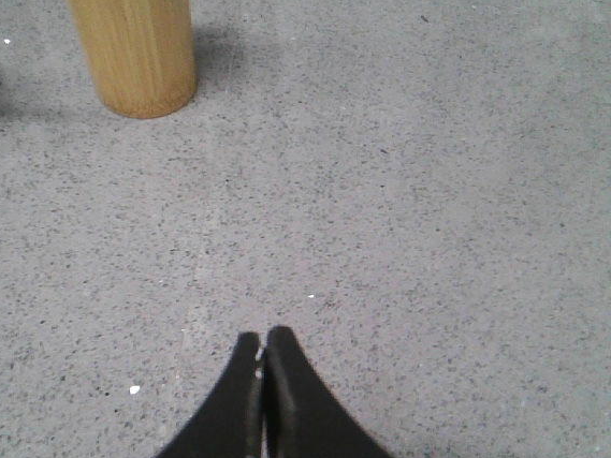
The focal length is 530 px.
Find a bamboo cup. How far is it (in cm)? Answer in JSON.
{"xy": [133, 45], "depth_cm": 34.1}
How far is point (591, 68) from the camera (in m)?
0.451
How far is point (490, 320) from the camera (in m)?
0.310
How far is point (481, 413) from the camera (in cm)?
27.8
